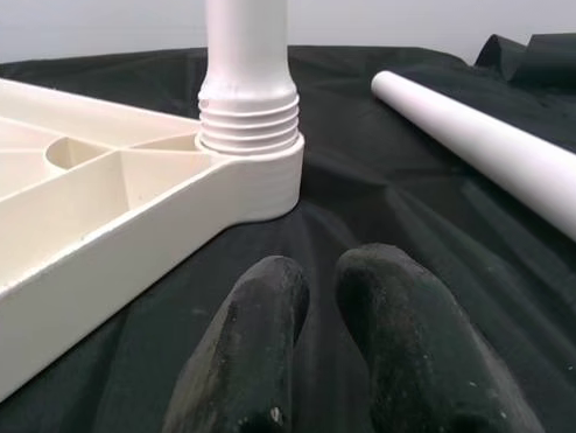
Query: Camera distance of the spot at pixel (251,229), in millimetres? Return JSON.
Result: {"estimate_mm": 219}
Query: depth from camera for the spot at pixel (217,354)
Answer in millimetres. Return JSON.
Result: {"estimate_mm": 65}
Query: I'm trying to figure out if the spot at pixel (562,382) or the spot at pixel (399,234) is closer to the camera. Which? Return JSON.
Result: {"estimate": "spot at pixel (562,382)"}
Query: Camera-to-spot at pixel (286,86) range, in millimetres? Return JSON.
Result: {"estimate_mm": 207}
